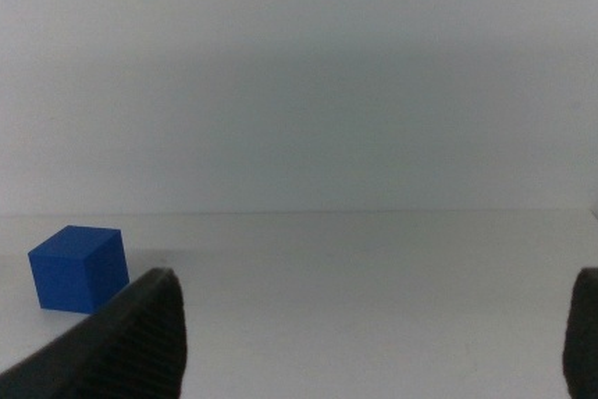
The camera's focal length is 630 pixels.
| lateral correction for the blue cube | left: 21 cm |
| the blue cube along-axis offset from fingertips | 32 cm |
